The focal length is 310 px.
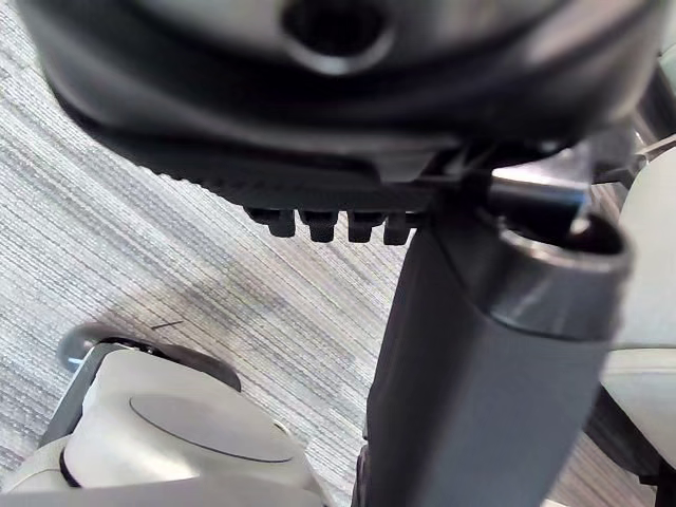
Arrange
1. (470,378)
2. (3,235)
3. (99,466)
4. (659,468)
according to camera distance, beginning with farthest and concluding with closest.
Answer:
1. (659,468)
2. (3,235)
3. (99,466)
4. (470,378)

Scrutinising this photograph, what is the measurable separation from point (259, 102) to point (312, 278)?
41.5 centimetres

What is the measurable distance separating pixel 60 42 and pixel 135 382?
0.674 ft

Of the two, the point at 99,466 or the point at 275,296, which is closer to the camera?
the point at 99,466

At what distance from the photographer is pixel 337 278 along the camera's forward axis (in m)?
0.472

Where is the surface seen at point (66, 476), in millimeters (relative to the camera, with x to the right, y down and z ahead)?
(-112, 82, 121)

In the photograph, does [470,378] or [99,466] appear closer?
[470,378]

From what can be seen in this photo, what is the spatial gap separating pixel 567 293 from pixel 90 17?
0.066m

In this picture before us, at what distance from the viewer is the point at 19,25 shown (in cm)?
35.4

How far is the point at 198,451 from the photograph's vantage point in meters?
0.133

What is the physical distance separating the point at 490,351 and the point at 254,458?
5.77 inches

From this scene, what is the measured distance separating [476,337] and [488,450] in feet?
0.055

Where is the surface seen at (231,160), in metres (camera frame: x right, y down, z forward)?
(-0.019, -0.018, 0.051)

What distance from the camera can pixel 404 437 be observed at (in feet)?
0.163

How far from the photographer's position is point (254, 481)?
0.376 feet

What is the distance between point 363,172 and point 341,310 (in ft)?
1.387

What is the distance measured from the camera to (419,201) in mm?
60

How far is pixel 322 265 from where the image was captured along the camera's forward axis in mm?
464

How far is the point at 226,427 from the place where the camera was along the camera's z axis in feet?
0.541

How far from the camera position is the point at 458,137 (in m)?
0.046

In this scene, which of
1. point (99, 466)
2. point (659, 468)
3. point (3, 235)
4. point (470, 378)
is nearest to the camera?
point (470, 378)

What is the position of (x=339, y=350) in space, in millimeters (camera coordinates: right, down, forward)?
(-17, 118, 458)

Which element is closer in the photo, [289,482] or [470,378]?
[470,378]
